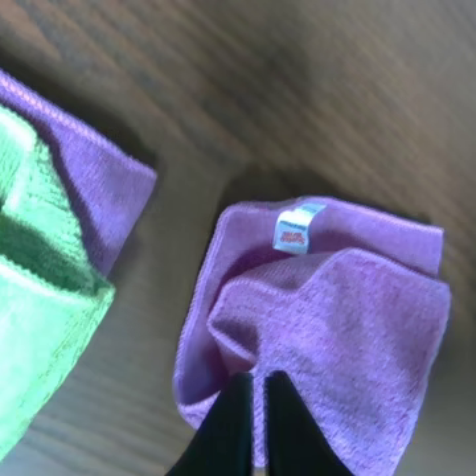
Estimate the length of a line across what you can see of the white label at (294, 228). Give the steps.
Actual size ≈ 2.9 cm
Edges: (286, 251), (304, 204)
Size in the image = sqrt((304 - 286)^2 + (251 - 204)^2) = 50 px
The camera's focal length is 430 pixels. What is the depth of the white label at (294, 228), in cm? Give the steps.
Distance from the camera = focal length * actual size / size in the image = 430 * 2.9 / 50 = 24.9 cm
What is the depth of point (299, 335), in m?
0.25
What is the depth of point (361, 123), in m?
0.29
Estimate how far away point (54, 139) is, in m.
0.17
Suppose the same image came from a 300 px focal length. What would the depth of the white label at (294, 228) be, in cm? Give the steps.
Distance from the camera = focal length * actual size / size in the image = 300 * 2.9 / 50 = 17.4 cm
